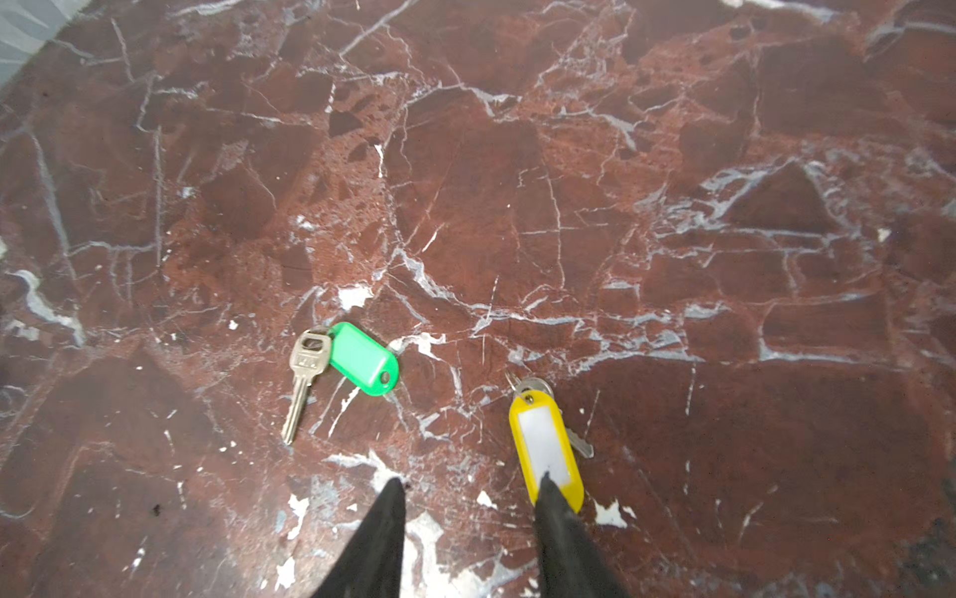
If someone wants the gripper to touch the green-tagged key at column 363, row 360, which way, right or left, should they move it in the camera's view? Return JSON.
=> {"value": "left"}
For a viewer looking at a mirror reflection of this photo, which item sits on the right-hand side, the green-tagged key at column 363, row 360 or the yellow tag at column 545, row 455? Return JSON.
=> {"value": "the green-tagged key"}
